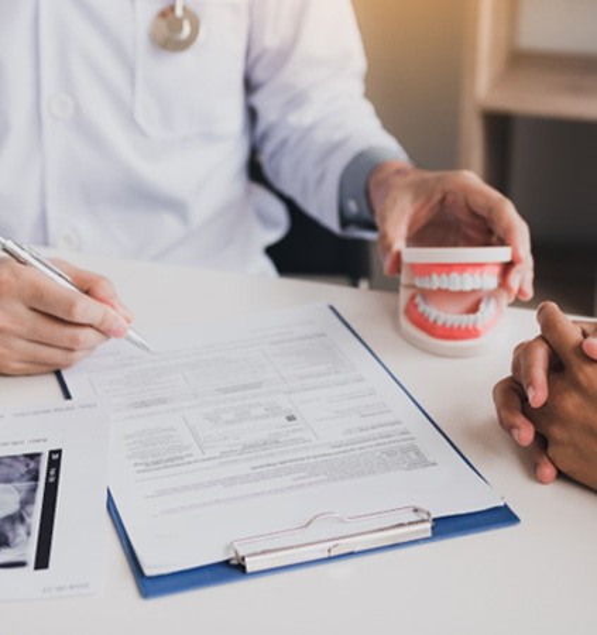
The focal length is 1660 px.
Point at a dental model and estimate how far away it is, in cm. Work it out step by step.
Pixel: (452, 298)
Edge pixels: (431, 352), (473, 247)
Apparent span = √((473 − 431)² + (352 − 247)²) = 113 px
Actual span ≈ 8.0 cm
Distance from the camera = focal length × actual span / apparent span = 1660 × 8.0 / 113 = 117.5 cm
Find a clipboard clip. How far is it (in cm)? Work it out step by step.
Pixel: (330, 538)
Edge pixels: (232, 558), (432, 518)
Apparent span = √((432 − 232)² + (558 − 518)²) = 204 px
Actual span ≈ 12.0 cm
Distance from the camera = focal length × actual span / apparent span = 1660 × 12.0 / 204 = 97.6 cm
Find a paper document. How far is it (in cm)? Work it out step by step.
Pixel: (264, 433)
Edge pixels: (74, 395), (455, 450)
Apparent span = √((455 − 74)² + (450 − 395)²) = 385 px
Actual span ≈ 24.7 cm
Distance from the camera = focal length × actual span / apparent span = 1660 × 24.7 / 385 = 106.5 cm
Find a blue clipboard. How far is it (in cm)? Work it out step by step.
Pixel: (239, 573)
Edge pixels: (129, 556), (505, 505)
Apparent span = √((505 − 129)² + (556 − 505)²) = 379 px
Actual span ≈ 21.9 cm
Distance from the camera = focal length × actual span / apparent span = 1660 × 21.9 / 379 = 95.9 cm
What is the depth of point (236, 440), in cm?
106.2
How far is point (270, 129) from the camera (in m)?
1.571
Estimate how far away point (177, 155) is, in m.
1.493
